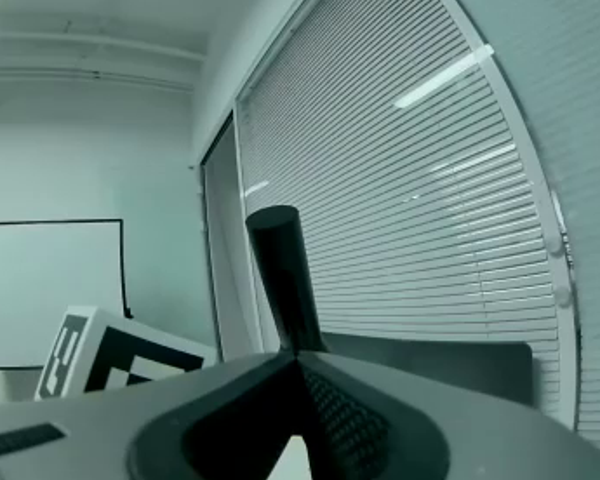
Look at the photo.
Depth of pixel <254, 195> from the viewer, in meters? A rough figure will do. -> 1.33 m
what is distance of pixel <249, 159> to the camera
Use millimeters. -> 1372 mm
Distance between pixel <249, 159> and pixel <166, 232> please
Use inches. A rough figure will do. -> 45 in
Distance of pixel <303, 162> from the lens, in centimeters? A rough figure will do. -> 99 cm
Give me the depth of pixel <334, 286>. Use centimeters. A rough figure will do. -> 88 cm
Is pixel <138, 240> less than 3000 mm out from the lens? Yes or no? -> Yes
